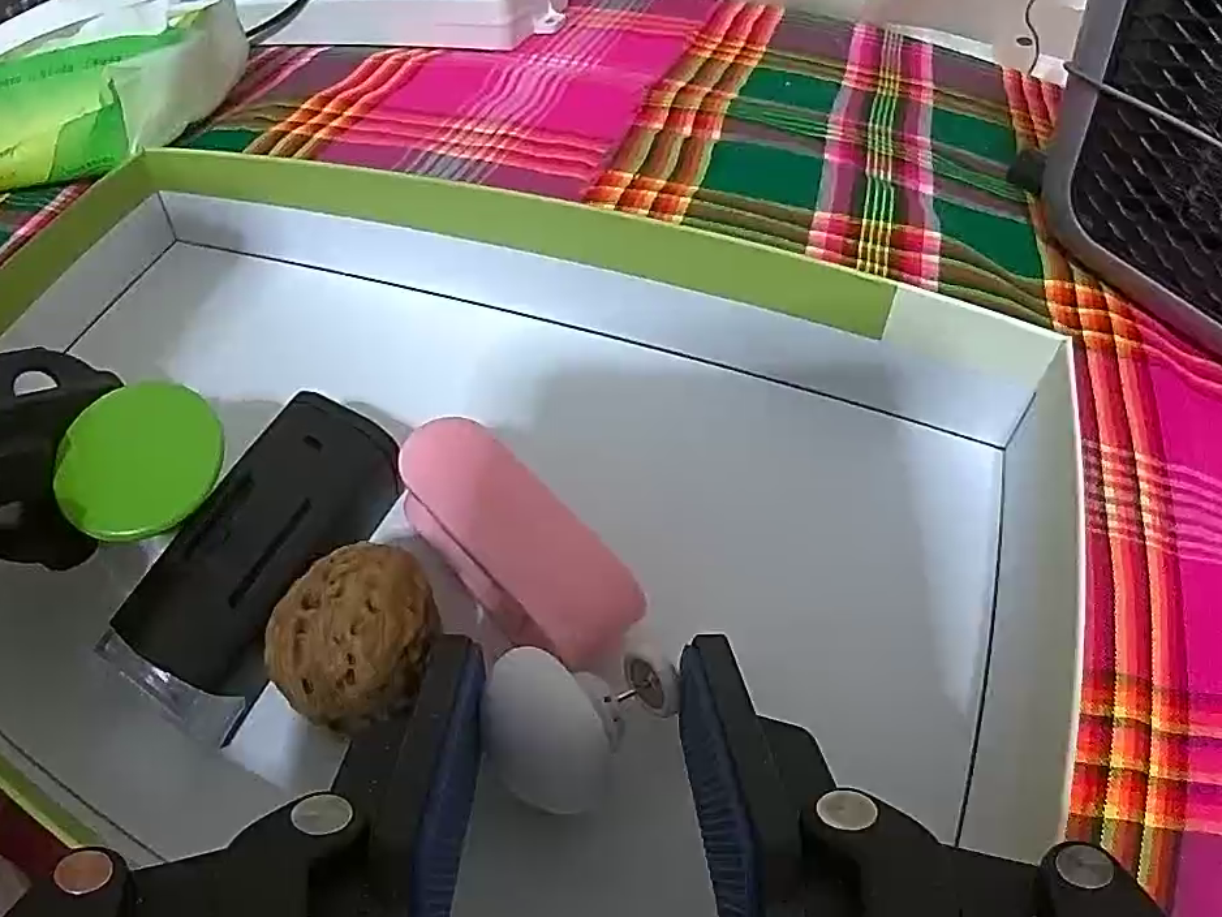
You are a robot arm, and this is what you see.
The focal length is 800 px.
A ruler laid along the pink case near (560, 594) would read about 4.9 centimetres.
